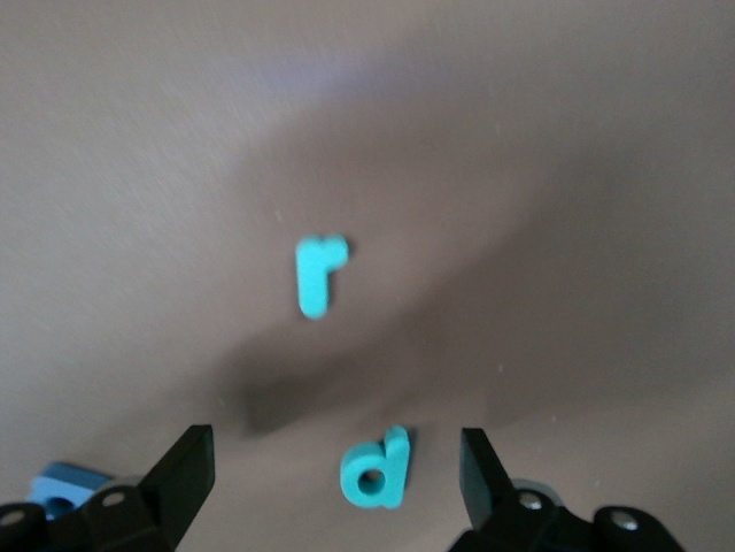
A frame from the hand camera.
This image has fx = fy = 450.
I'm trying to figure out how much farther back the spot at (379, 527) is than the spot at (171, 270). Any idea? 3.2 cm farther.
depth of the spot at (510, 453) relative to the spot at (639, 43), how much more I'd say 3.8 cm.
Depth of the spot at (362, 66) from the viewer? The spot at (362, 66) sits about 13.6 cm away.
